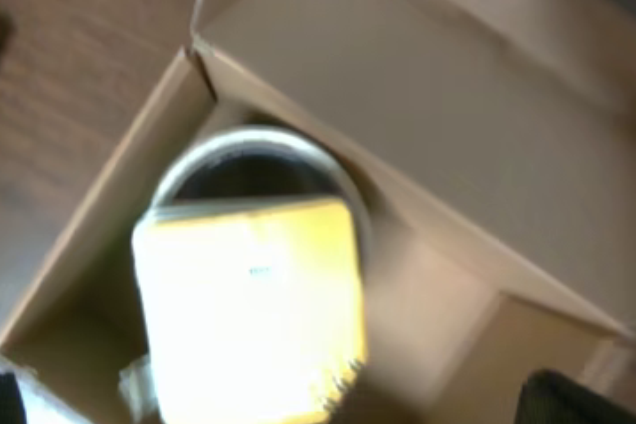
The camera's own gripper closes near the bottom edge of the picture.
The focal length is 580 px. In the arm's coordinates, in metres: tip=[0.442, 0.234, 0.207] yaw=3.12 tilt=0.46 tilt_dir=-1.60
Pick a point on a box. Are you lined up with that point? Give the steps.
Box: at (517, 119)
Going straight down, the gripper lands at: (267, 311)
Offset right in the picture: about 0.111 m
Offset up in the picture: about 0.078 m
Picture right, in the arm's axes = (cos(yaw), sin(yaw)) = (cos(3.12), sin(3.12)) = (-1.000, 0.022)
Picture up, in the arm's axes = (-sin(yaw), cos(yaw)) = (-0.022, -1.000)
Move = offset right * picture right + offset up * picture up = 0.111 * (-1.000, 0.022) + 0.078 * (-0.022, -1.000) = (-0.113, -0.076) m
New position = tip + move = (0.442, 0.234) + (-0.113, -0.076) = (0.329, 0.158) m
Distance to move = sqrt((-0.113)^2 + (-0.076)^2) = 0.136 m
Lined up (within 0.02 m)? 0.136 >= 0.02, so no
